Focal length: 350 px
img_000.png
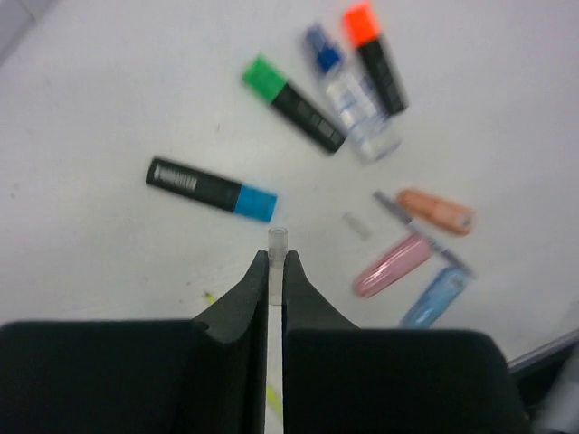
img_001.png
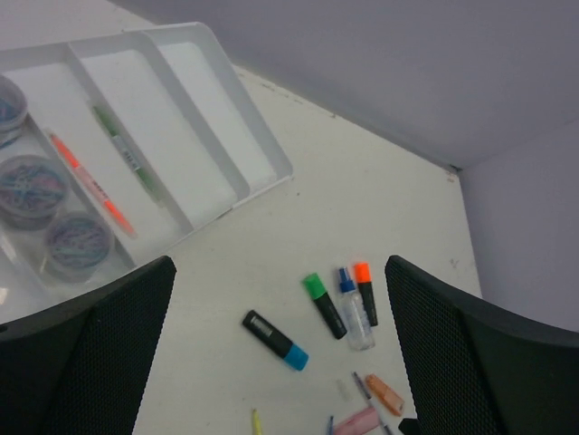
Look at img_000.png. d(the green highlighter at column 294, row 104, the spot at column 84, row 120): 0.168 m.
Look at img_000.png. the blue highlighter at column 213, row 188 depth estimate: 0.284 m.
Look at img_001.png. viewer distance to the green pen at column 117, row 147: 0.430 m.
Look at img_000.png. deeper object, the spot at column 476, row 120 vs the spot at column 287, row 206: The spot at column 476, row 120.
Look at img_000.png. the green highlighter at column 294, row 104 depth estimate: 0.302 m.
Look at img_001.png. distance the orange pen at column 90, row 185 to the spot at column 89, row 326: 0.364 m.
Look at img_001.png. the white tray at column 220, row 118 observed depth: 0.536 m.
